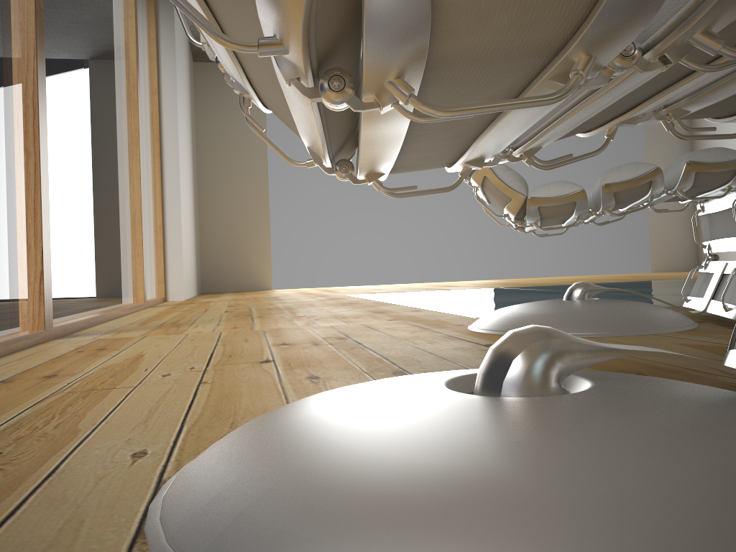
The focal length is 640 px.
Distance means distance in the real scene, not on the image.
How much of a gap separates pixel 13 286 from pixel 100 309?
1011 mm

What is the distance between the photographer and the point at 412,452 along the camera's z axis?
14.4 inches

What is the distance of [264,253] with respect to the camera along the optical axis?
683 centimetres

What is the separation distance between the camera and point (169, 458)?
0.56 meters

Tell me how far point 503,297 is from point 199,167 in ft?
14.6

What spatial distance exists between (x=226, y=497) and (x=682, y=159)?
128 cm

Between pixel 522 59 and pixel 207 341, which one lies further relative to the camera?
pixel 207 341

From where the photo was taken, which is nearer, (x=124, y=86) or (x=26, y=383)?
(x=26, y=383)

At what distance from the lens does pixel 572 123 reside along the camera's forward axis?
1.73ft

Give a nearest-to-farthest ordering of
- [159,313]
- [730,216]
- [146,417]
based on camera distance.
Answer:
[146,417]
[730,216]
[159,313]

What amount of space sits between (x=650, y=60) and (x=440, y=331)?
127 cm

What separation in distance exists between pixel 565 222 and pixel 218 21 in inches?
53.6

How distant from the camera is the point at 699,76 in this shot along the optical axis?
480 mm

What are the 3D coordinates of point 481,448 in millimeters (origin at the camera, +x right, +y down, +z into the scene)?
(64, 108, 360)

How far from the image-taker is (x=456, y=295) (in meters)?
3.68

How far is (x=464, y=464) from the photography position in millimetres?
343

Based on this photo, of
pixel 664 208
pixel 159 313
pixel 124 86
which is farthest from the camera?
pixel 664 208

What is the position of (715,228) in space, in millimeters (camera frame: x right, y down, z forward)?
(878, -72, 1609)

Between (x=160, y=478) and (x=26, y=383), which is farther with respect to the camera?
(x=26, y=383)

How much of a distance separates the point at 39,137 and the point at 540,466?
1818 millimetres

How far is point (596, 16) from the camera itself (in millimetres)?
281

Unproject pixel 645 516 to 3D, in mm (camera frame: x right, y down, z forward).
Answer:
(126, 118, 290)

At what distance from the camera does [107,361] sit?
4.13ft
